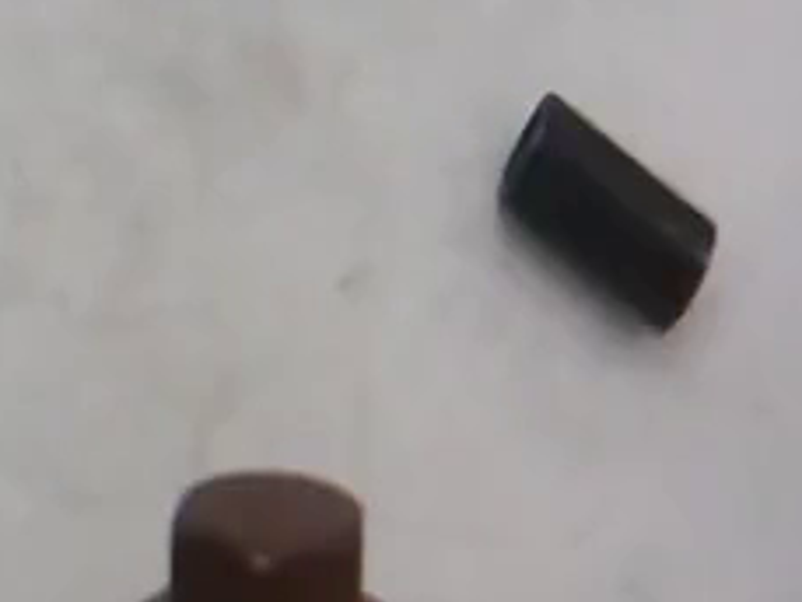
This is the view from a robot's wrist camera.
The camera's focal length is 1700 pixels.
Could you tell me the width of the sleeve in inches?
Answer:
0.8
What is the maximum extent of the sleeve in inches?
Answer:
1.4
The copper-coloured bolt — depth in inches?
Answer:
4.0
